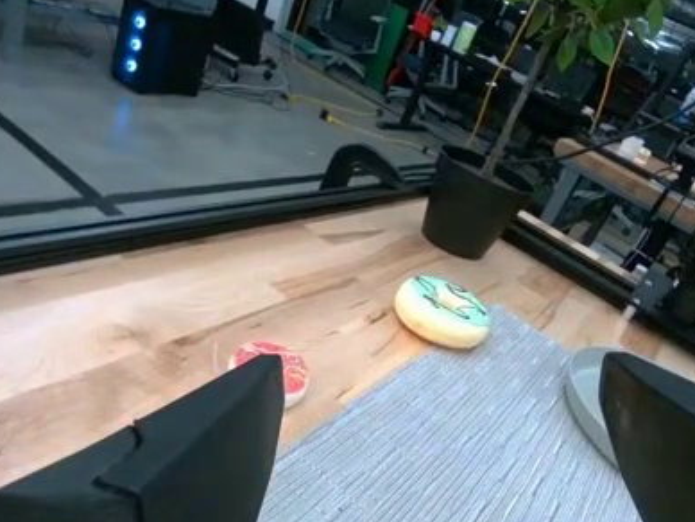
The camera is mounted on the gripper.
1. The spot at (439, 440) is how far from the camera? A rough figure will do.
37 cm
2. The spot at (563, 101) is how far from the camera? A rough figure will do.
344 cm
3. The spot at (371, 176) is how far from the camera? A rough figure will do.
80 cm
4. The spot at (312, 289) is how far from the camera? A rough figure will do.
50 cm
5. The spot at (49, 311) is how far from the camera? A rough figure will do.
36 cm
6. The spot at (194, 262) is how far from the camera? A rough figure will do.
47 cm
